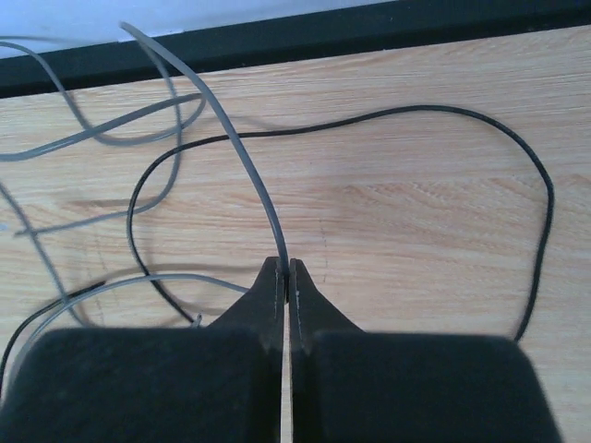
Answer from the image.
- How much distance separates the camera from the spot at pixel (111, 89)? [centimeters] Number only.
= 20.5
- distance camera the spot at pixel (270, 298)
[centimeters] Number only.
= 9.8
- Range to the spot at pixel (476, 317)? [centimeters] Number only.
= 16.6
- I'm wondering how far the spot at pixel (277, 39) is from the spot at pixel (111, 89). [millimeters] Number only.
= 99
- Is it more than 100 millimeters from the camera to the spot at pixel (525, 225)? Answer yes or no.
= yes
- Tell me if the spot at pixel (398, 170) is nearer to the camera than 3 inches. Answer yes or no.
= no
